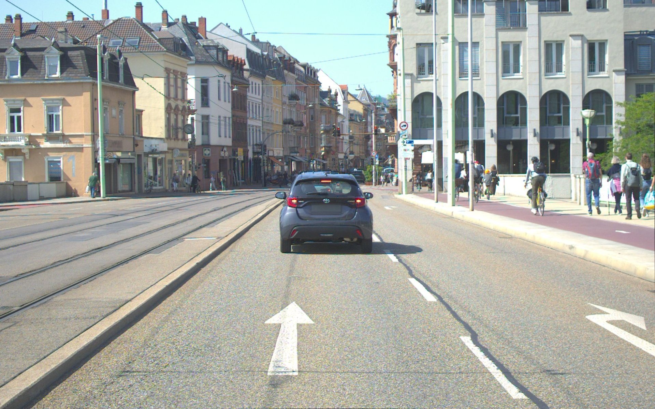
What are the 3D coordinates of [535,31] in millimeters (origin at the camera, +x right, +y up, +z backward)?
(14058, 11203, -78187)

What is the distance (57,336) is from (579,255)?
13272 mm

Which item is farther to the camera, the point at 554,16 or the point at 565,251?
the point at 554,16

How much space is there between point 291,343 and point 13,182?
60.9m

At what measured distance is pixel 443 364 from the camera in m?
9.46

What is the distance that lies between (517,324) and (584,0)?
2730 inches

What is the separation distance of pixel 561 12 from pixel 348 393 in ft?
239

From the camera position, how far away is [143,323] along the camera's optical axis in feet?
38.3

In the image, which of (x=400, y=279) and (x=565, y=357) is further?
(x=400, y=279)

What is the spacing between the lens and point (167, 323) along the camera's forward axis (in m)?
11.7

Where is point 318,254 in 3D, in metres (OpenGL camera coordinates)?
(-0.13, -0.98, -21.60)

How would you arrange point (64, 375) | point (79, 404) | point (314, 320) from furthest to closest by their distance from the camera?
point (314, 320), point (64, 375), point (79, 404)

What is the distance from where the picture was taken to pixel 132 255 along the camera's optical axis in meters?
20.5

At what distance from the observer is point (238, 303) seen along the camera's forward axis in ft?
44.5

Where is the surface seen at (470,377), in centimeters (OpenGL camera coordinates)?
(108, -131, -873)

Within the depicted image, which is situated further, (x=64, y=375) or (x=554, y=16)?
(x=554, y=16)

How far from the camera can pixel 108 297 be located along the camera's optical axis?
13319 mm

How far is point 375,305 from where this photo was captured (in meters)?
13.5

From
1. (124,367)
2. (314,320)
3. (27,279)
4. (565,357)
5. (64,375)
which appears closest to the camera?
(64,375)

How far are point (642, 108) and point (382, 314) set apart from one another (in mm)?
60201

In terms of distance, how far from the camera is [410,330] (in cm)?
1127

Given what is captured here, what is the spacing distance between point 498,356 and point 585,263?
10582mm

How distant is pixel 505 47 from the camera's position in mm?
78282
